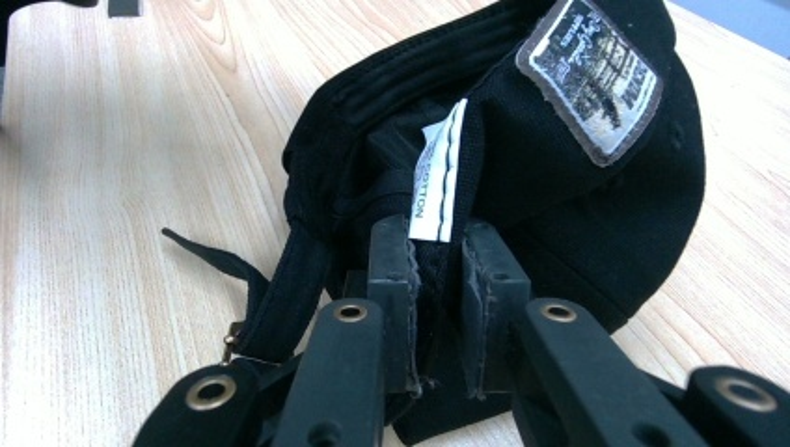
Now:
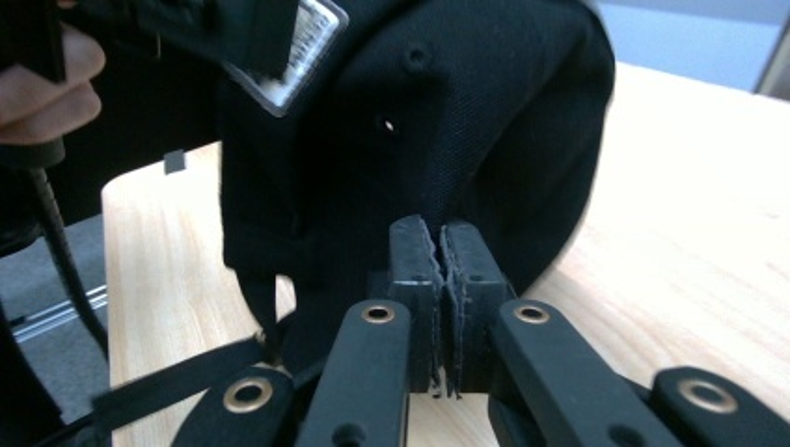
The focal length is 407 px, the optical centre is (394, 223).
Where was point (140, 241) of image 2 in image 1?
[61, 100]
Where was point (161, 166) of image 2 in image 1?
[104, 5]
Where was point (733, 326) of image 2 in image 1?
out of view
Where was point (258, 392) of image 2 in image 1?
on the gripper
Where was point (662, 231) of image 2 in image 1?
[747, 231]
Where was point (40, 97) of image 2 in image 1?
out of view
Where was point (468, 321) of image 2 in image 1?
on the gripper
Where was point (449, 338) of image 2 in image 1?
on the gripper
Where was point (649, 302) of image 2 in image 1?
[735, 320]
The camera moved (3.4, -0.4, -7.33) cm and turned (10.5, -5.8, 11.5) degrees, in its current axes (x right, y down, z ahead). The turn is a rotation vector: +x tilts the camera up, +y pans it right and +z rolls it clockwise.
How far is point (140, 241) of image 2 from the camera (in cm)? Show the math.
Match in image 1: (61, 100)
Lens distortion: small
Without the rotation = (61, 100) rotated by (-10.5, 5.8, -11.5) degrees = (122, 241)
Shift in x = 122 - 140 = -18 px
Pixels from centre = 122 - 394 = -272 px
Depth = (focal length × move right - pixels from centre × move ahead) / shift = (407 × 3.4 - (-272) × (-7.33)) / (-18) = (1383.8 - 1993.76) / (-18) = -609.96 / (-18) = 33.9 cm
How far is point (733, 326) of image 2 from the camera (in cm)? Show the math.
Match in image 1: out of view, so can't triangulate
Depth ≈ 21.2 cm
